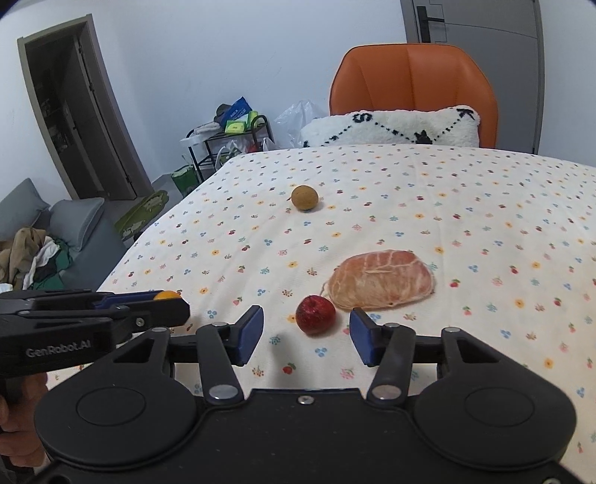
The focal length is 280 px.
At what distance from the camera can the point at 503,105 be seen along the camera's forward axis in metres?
1.213

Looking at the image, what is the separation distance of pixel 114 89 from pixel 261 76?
4.939 feet

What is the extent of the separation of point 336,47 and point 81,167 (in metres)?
3.211

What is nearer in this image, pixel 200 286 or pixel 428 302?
pixel 428 302

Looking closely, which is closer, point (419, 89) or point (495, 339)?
point (495, 339)

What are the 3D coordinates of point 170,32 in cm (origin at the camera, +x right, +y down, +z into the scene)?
(-105.5, -166.4, 148.6)

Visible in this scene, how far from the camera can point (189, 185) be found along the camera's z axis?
2.027 metres

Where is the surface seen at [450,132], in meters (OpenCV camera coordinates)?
(0.364, -0.286, 0.593)

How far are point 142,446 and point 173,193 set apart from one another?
100.68 inches

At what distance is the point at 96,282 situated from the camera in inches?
46.48

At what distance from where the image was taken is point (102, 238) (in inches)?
47.85

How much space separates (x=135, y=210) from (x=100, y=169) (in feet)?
2.949

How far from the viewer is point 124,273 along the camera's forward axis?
265mm

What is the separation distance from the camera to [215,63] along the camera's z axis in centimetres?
162.8

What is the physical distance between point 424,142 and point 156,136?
8.124 ft

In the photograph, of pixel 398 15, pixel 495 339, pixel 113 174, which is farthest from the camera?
pixel 113 174

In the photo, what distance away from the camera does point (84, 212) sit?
1.136 metres

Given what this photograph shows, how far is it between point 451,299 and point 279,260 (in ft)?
0.457

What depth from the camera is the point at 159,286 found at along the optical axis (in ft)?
0.775

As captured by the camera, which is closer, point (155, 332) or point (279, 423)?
point (279, 423)

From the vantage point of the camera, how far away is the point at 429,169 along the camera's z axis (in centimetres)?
30.7

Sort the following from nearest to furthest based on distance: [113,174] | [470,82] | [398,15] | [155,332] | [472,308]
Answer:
[155,332]
[472,308]
[470,82]
[398,15]
[113,174]

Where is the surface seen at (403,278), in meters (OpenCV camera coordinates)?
(0.064, 0.021, 0.173)
